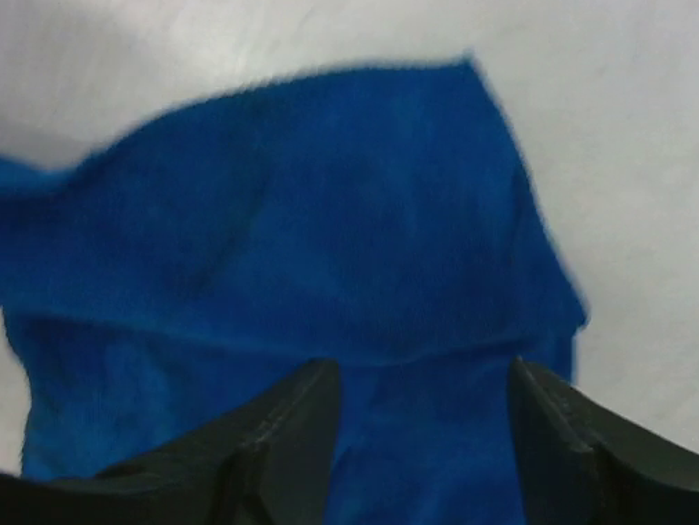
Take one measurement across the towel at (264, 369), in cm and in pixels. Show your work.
True size ≈ 25.3 cm
Edges: (27, 424), (579, 296)
Size in pixels = √((579 − 27)² + (424 − 296)²) = 567 px
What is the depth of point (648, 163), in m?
0.264
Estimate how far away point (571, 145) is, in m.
0.254
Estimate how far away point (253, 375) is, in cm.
22.4
